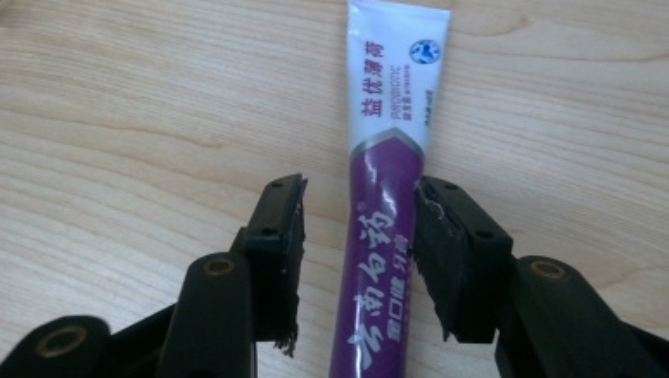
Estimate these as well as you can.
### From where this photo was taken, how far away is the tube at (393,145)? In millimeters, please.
146

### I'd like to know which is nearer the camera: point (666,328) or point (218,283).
point (218,283)

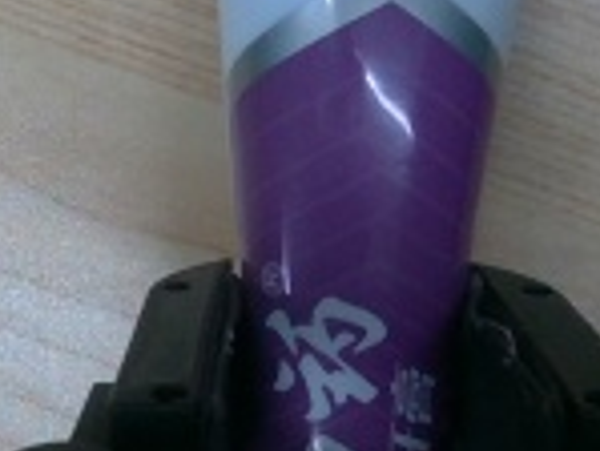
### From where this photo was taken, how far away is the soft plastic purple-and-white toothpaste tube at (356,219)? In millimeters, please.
82

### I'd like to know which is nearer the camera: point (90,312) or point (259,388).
point (259,388)

